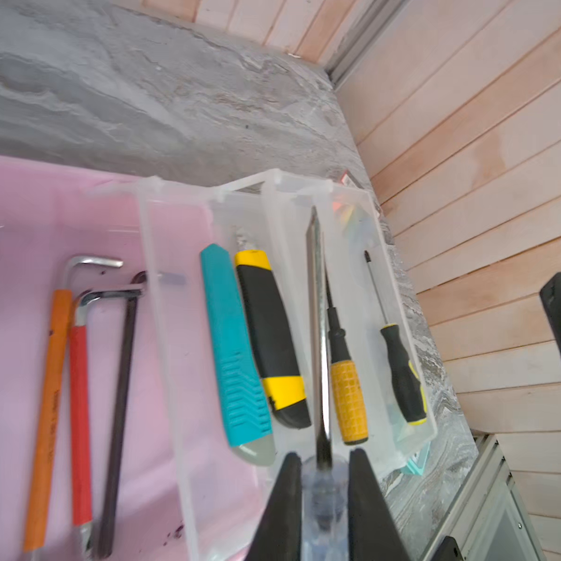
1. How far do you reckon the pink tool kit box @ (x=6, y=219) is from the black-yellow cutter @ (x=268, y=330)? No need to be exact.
~21 centimetres
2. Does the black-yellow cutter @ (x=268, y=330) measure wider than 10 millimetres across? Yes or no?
Yes
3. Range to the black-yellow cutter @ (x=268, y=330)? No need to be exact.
Around 25 centimetres.
